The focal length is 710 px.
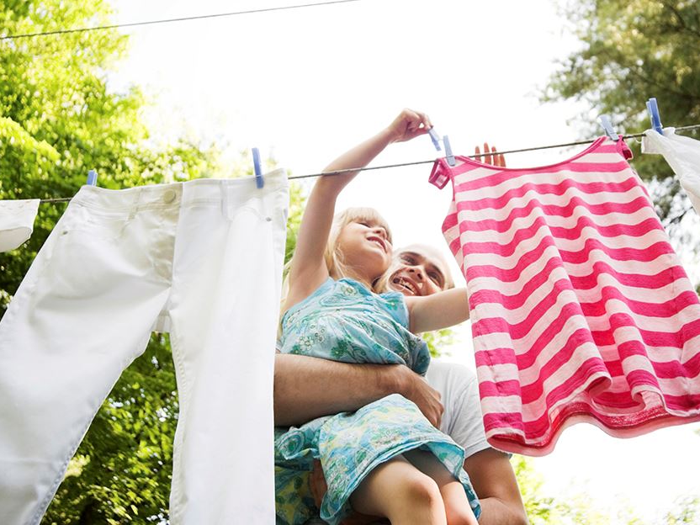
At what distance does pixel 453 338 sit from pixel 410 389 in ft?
13.3

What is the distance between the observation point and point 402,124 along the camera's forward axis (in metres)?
2.15

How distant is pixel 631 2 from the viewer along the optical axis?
17.7 feet

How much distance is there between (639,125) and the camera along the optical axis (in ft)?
16.9

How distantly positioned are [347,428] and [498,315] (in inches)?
18.6

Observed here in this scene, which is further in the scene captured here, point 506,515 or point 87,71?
point 87,71

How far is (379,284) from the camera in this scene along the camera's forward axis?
101 inches

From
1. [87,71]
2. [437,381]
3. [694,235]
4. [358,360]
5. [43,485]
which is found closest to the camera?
[43,485]

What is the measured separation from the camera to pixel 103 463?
463 cm

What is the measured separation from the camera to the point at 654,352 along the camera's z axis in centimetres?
172

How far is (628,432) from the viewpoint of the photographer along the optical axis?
5.47 ft

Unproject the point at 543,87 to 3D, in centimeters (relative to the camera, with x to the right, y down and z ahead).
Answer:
(154, -140, 568)

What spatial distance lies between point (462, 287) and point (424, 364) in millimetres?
306

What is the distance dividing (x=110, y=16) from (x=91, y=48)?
507mm

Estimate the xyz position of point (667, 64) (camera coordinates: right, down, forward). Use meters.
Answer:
(2.27, -1.41, 5.05)

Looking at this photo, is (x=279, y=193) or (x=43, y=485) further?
(x=279, y=193)

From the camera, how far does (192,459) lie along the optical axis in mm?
1423

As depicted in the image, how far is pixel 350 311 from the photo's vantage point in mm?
2073

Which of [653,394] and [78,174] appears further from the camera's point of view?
[78,174]

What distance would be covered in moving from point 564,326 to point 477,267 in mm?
290

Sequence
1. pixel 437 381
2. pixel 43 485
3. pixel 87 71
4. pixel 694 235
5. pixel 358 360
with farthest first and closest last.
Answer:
pixel 87 71 → pixel 694 235 → pixel 437 381 → pixel 358 360 → pixel 43 485

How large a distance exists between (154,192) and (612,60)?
4.36 metres

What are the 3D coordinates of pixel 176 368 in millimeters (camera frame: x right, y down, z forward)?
(-412, 253, 1704)
